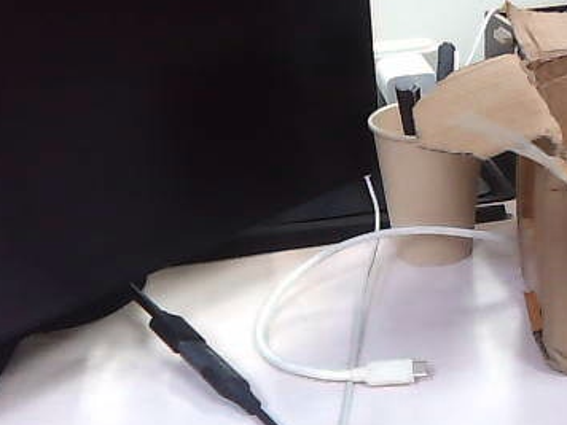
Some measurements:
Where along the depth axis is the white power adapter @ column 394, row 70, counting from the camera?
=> 23.1 inches
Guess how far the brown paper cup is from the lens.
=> 17.6 inches
